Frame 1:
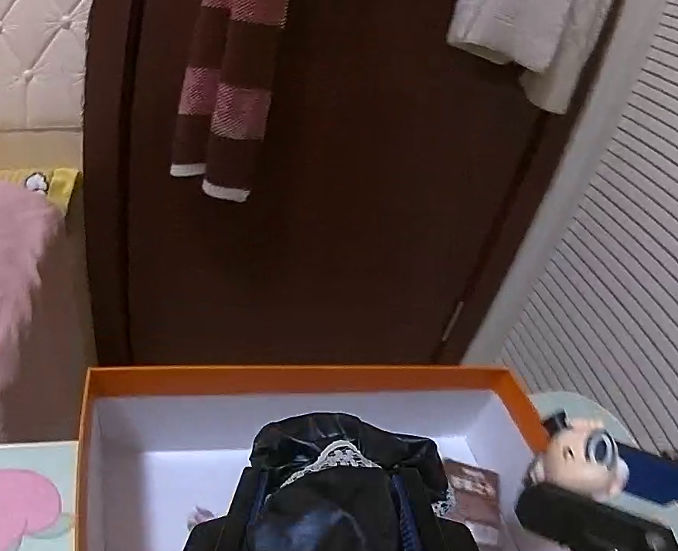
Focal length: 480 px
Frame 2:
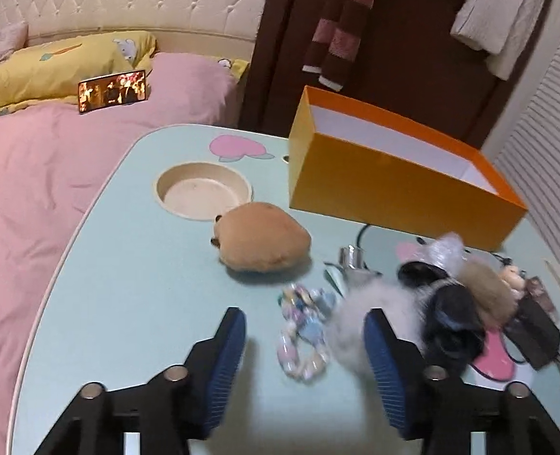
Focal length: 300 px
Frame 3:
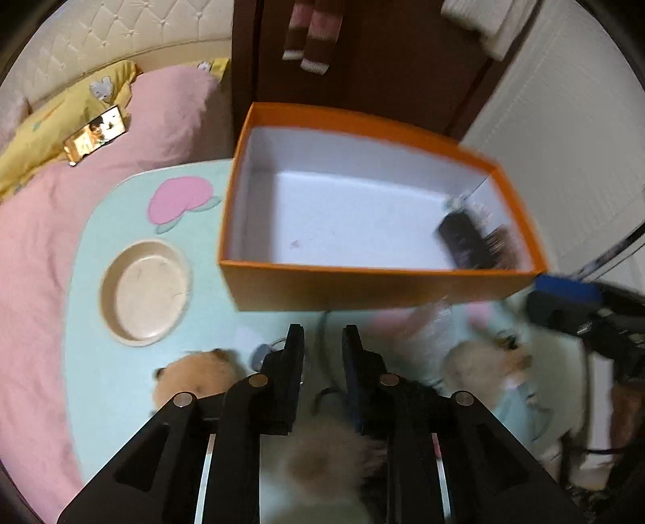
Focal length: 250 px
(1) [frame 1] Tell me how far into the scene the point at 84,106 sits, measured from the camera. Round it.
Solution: About 0.59 meters.
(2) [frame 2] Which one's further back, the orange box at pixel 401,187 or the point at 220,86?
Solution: The point at 220,86.
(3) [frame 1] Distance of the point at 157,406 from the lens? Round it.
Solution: About 0.21 meters.
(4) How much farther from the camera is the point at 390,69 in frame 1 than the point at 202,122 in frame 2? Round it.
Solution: 0.12 meters.
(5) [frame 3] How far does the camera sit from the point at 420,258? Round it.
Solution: About 0.25 meters.
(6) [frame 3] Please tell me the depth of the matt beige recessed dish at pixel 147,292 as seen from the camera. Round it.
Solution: About 0.14 meters.
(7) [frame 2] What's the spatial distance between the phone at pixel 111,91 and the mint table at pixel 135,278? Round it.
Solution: About 0.53 meters.
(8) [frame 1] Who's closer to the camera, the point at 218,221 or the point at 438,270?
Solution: The point at 218,221.
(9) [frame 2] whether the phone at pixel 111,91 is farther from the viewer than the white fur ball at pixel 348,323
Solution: Yes.
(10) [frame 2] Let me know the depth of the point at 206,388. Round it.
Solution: About 0.07 meters.
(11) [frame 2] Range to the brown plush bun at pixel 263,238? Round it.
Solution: About 0.17 meters.
